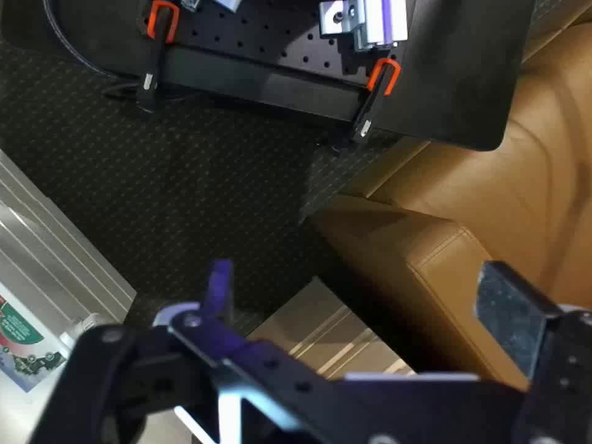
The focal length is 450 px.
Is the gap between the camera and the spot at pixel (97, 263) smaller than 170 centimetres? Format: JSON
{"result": true}
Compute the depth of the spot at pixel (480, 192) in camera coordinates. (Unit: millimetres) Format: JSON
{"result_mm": 915}
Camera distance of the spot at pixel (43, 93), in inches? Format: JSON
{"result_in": 44.9}
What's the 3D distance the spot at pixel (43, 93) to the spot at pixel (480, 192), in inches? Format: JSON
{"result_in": 42.3}
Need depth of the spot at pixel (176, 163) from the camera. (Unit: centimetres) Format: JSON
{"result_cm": 122.9}
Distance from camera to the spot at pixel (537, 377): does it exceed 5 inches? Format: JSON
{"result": false}
